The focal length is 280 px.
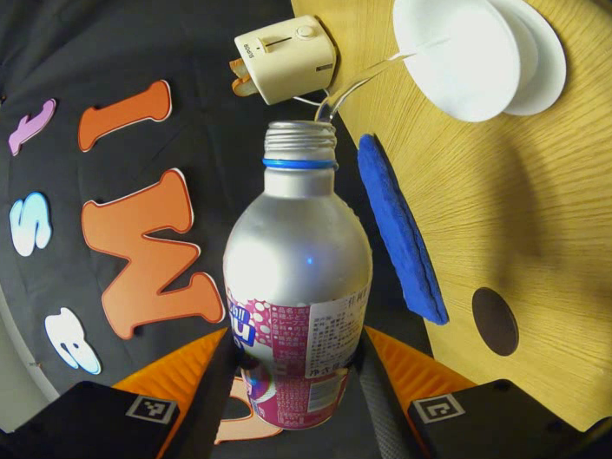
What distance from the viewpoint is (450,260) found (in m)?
0.333

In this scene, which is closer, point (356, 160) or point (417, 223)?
point (417, 223)

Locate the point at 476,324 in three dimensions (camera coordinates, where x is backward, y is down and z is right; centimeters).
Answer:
(-29.2, 14.0, 22.1)

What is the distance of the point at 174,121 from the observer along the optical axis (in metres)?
0.553

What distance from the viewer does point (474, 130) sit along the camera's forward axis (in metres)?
0.185

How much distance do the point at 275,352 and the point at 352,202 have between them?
19.84 inches

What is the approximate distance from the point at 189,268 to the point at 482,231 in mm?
504

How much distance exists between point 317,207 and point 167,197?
0.540m

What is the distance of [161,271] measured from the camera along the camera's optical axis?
1.689 feet

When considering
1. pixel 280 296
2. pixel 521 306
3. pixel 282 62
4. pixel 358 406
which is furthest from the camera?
pixel 358 406

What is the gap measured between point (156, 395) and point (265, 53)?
503 mm

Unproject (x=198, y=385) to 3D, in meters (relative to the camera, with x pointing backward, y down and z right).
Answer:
(-0.080, 0.064, -0.038)

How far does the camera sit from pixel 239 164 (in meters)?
0.558

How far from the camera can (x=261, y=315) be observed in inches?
3.46

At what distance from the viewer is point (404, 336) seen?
519 millimetres

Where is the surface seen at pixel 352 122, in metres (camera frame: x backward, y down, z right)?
(-0.530, -0.249, 0.097)

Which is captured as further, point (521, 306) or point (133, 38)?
point (133, 38)

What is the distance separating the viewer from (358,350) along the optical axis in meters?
0.119

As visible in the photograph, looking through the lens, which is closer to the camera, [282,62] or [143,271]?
[282,62]

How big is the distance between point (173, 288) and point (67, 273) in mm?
358

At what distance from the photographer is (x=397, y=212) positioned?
424mm

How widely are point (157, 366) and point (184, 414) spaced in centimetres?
3.5

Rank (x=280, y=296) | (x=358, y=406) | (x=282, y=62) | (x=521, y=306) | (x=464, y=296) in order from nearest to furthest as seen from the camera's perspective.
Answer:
(x=280, y=296) < (x=521, y=306) < (x=464, y=296) < (x=282, y=62) < (x=358, y=406)
